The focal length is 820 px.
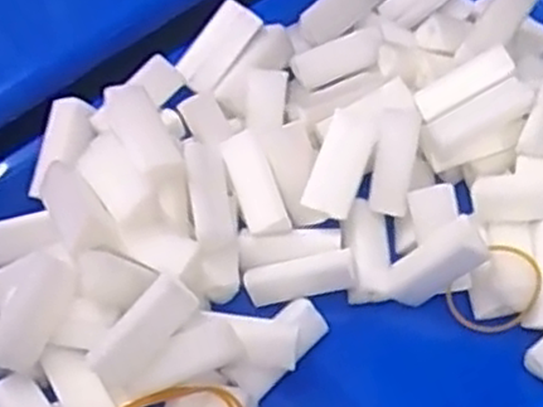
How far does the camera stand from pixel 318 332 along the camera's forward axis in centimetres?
33.8

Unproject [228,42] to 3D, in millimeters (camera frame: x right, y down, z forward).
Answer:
(-19, -73, 385)

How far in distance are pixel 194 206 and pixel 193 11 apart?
110 millimetres

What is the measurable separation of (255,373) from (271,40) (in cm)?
15.7

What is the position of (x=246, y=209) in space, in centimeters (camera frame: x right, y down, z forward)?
(-1.1, 0.3, 36.6)

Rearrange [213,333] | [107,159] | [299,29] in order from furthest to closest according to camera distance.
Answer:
[299,29], [107,159], [213,333]

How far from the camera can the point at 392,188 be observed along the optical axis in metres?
0.353

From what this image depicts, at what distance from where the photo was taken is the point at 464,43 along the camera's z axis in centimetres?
37.1

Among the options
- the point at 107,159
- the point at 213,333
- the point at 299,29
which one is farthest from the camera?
the point at 299,29

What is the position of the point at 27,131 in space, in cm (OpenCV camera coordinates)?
(-10.8, -3.1, 37.9)

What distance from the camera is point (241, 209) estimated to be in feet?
1.210

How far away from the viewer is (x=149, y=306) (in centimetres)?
30.6

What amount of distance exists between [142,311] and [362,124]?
120 millimetres

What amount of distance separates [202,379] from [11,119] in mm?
155

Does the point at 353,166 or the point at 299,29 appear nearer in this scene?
the point at 353,166

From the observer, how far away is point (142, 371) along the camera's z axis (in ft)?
1.029

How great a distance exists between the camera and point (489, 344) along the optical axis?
1.112 feet

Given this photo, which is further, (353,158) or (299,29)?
(299,29)

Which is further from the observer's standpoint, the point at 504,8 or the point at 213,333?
the point at 504,8

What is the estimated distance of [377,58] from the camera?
0.386 m

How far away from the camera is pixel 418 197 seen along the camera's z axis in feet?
1.140

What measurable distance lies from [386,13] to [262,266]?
0.154 m

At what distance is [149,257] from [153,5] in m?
0.146
